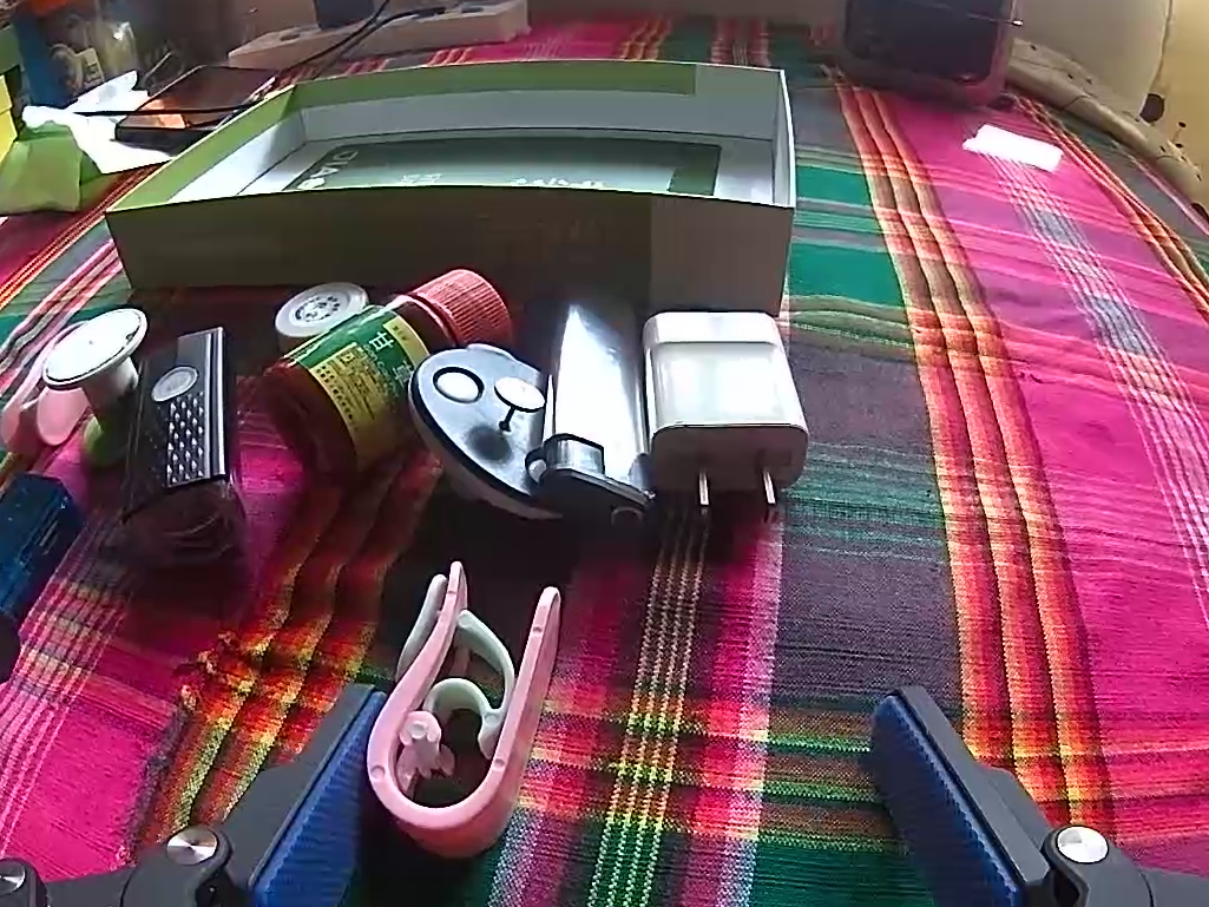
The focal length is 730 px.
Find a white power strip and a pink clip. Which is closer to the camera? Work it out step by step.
White power strip: at (472, 21), depth ≈ 44.9 cm
Pink clip: at (407, 735), depth ≈ 10.3 cm
Depths: 10.3 < 44.9
Answer: pink clip
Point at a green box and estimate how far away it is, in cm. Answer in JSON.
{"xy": [328, 165], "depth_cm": 29.1}
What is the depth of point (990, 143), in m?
0.329
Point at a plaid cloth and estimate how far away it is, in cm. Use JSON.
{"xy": [1089, 500], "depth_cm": 15.4}
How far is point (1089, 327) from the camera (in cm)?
20.5
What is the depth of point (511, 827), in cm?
10.8
